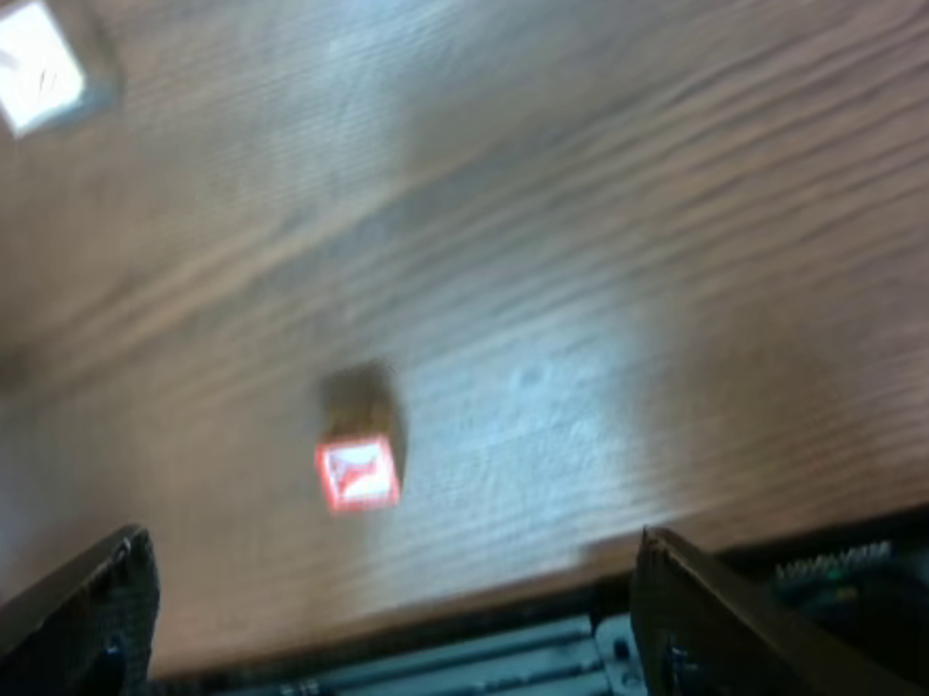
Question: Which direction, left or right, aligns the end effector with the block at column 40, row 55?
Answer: Left.

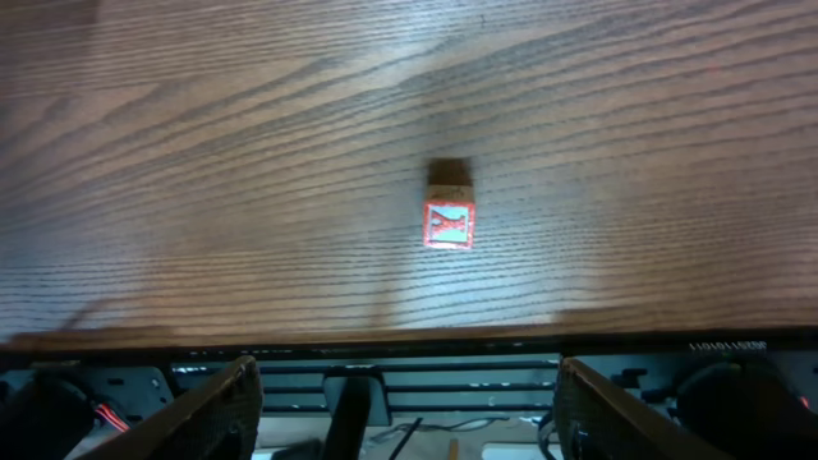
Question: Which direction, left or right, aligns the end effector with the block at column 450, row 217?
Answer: Right.

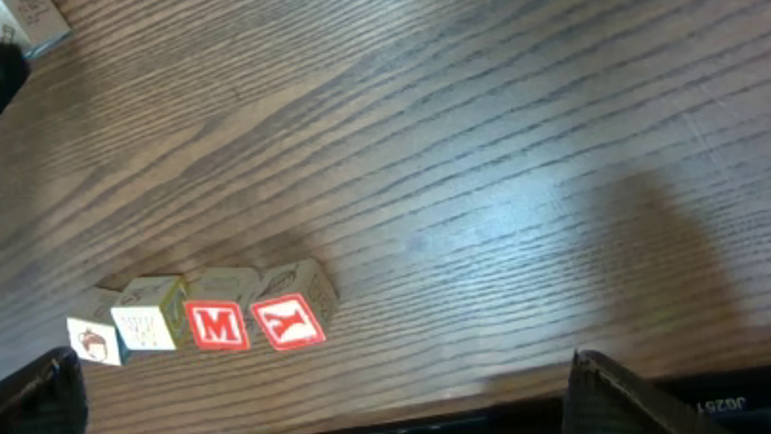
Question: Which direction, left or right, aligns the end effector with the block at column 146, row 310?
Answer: Left.

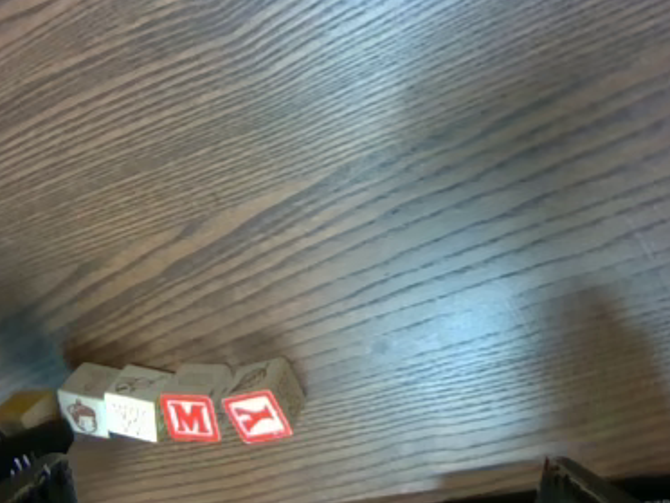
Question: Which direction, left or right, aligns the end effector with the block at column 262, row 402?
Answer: Left.

